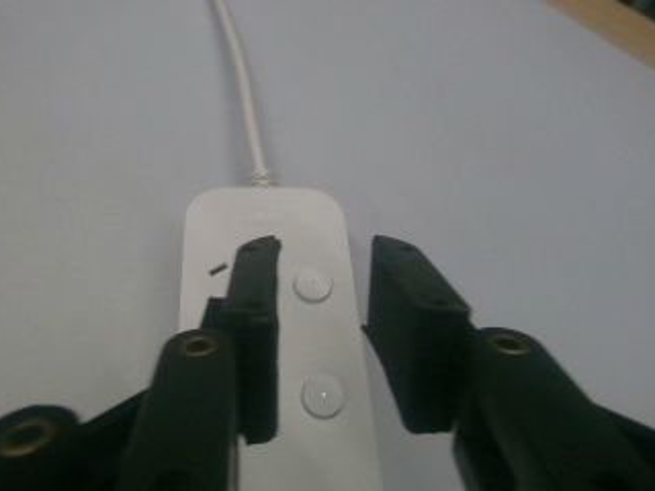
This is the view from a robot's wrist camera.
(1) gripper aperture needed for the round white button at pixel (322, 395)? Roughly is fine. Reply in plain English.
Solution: I'd put it at 15 mm.
